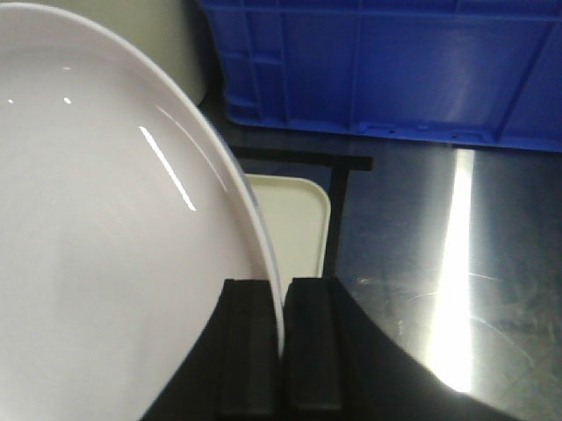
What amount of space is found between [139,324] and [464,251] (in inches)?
11.09

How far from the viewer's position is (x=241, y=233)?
146 millimetres

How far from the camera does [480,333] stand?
0.32 metres

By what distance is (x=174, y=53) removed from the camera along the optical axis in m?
0.42

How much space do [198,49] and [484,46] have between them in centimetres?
26.4

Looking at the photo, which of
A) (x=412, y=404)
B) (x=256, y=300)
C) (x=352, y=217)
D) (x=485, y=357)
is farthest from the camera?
(x=352, y=217)

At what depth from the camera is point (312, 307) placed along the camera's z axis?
0.10 meters

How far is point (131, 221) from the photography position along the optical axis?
16.3 centimetres

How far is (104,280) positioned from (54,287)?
0.075ft

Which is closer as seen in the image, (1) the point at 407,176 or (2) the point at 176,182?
(2) the point at 176,182

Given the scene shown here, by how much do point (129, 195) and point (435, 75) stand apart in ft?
0.98

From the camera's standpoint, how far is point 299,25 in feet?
1.17

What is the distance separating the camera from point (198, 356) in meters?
0.08

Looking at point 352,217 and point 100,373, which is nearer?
point 100,373

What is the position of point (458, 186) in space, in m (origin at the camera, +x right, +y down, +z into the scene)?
(0.161, -0.009, 0.395)

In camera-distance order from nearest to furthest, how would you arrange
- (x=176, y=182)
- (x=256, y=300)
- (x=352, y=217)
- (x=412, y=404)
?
(x=412, y=404), (x=256, y=300), (x=176, y=182), (x=352, y=217)

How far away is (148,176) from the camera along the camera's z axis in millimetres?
159

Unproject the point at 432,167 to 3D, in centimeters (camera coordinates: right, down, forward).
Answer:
(14.2, -2.8, 41.0)

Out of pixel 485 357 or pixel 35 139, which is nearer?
pixel 35 139

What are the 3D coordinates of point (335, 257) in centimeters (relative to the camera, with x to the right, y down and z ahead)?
(4.7, 5.2, 36.8)

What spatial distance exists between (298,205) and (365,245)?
2.79 inches

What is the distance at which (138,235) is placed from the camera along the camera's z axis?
163 mm

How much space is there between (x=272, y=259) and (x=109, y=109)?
0.282ft
